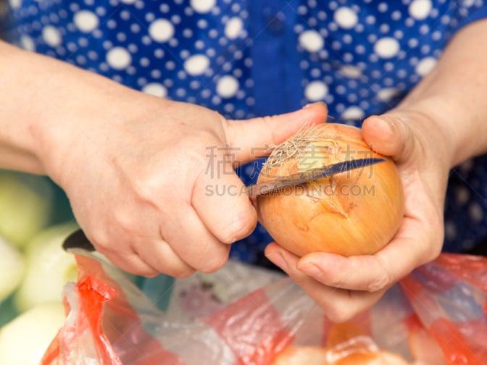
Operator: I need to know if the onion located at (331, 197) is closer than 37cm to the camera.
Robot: no
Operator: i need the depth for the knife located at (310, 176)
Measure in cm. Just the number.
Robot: 46.7
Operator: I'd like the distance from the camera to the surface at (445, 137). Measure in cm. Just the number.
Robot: 56.6
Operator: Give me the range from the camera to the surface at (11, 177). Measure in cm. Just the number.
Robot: 65.8
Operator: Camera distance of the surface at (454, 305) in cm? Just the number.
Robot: 59.0
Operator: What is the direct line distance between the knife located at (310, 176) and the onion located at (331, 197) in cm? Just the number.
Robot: 2.2
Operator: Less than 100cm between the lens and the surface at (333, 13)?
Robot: yes
